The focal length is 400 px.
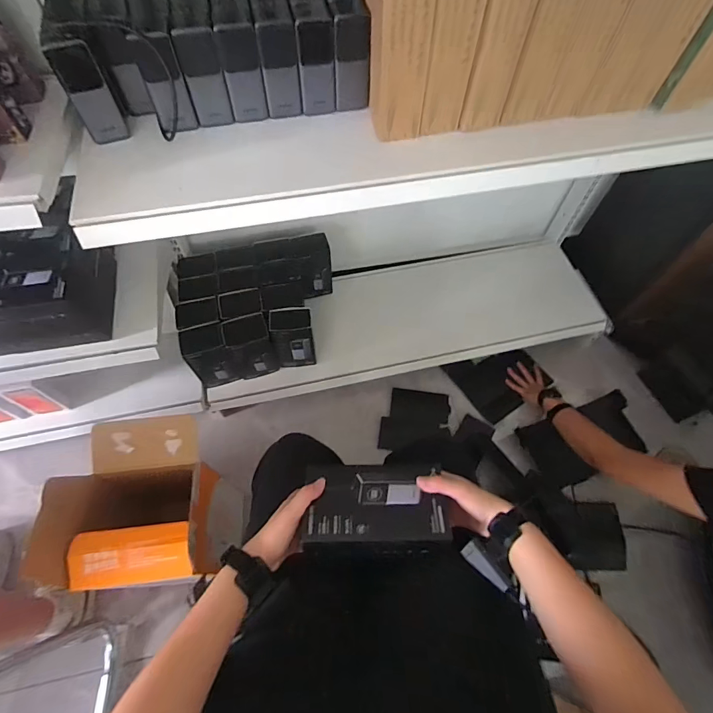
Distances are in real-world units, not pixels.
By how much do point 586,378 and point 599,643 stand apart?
1308mm

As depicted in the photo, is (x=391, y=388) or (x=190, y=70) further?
(x=391, y=388)

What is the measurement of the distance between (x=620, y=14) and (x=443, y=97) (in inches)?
10.67

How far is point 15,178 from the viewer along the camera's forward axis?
0.528 meters

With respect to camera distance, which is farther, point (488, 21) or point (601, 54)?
point (601, 54)

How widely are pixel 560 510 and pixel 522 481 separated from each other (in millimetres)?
189

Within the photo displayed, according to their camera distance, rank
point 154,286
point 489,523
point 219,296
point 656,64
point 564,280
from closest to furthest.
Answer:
point 489,523 < point 656,64 < point 154,286 < point 219,296 < point 564,280

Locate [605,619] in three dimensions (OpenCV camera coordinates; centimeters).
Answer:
(24.6, 26.0, 39.7)

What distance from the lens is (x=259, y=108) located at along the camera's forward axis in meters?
0.634

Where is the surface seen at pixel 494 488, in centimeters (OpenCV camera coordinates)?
(40.3, 38.8, 117.4)

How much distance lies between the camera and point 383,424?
127.8 cm

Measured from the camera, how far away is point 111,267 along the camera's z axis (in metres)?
0.846

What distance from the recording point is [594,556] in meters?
1.143

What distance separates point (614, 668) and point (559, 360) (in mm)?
1356

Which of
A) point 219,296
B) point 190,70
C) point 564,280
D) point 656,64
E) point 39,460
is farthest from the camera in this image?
point 564,280

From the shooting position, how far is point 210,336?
3.239 feet

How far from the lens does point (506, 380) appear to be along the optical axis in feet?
4.492

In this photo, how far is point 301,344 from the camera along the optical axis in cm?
104.1

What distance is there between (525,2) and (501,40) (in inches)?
1.78

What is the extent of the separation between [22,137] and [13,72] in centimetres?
10.5

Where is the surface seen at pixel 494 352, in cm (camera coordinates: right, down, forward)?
(48.1, -1.3, 139.3)

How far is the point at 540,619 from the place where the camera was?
0.441 m

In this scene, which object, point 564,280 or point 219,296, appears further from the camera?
point 564,280
